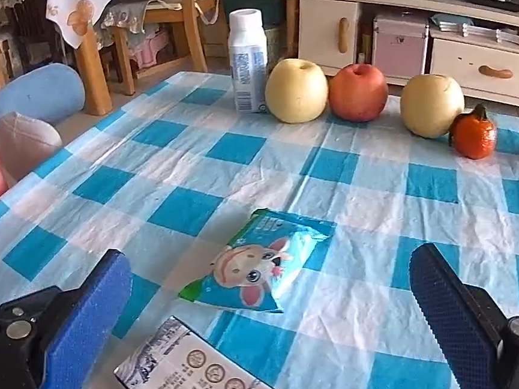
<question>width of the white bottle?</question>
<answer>0.05 m</answer>
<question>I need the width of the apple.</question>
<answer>0.08 m</answer>
